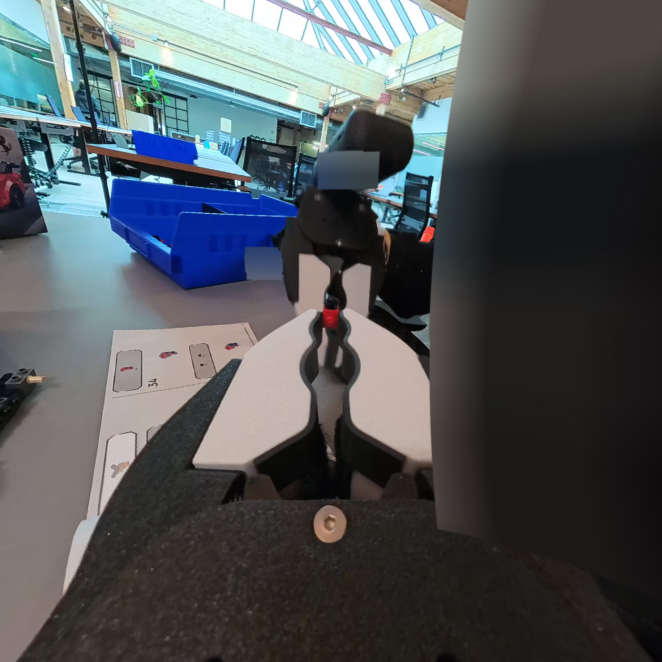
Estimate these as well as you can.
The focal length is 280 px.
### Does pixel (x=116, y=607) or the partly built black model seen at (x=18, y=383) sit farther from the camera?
The partly built black model seen at (x=18, y=383), it's more distant.

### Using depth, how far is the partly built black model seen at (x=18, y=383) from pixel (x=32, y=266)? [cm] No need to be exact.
Looks like 27 cm.

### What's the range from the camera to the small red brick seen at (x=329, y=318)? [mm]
About 132 mm.

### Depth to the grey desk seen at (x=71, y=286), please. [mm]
About 331 mm from the camera.

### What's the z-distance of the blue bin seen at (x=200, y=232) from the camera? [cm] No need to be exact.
The depth is 35 cm.

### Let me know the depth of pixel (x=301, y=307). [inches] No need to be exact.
9 in or so.

